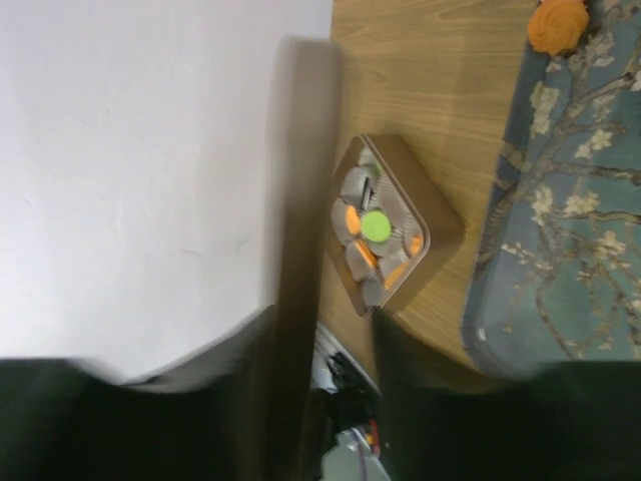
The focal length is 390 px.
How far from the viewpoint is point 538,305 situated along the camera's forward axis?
1.164 ft

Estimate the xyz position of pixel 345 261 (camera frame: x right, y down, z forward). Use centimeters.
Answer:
(3.0, 2.6, 59.0)

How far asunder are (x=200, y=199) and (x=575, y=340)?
59.0cm

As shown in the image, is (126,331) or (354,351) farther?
(126,331)

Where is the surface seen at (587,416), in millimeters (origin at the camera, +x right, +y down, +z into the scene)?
(21, 14, 31)

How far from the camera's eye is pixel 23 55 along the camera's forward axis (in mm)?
507

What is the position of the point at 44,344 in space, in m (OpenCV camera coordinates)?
(-0.482, 0.173, 0.665)

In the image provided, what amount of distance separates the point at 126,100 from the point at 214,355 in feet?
2.021

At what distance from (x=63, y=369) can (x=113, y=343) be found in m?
0.802

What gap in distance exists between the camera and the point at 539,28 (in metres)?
0.303

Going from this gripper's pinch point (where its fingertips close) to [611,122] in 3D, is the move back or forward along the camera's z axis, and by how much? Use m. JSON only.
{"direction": "forward", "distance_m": 0.136}

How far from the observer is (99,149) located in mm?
591

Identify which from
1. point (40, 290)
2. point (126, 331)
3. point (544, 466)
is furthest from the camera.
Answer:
point (126, 331)

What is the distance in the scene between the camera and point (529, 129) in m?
0.344

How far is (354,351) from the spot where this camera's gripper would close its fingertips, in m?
0.545

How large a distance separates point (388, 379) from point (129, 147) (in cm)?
65.4

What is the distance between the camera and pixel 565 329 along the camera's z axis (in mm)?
335

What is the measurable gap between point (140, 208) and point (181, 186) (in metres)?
0.076

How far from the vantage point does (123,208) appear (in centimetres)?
64.1

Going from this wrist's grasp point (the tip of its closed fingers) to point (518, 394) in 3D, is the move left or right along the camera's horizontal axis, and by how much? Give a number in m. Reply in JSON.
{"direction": "right", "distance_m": 0.017}

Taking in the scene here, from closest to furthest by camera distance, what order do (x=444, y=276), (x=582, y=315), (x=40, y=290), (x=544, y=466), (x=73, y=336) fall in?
(x=544, y=466) → (x=582, y=315) → (x=444, y=276) → (x=40, y=290) → (x=73, y=336)

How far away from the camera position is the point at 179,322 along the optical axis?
30.45 inches

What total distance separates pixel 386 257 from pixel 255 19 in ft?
1.424

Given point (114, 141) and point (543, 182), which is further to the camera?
point (114, 141)

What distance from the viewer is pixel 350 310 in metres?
0.660

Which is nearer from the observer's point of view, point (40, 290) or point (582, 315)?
point (582, 315)

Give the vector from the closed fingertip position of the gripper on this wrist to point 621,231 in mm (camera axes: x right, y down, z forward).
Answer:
(222, -25, 139)
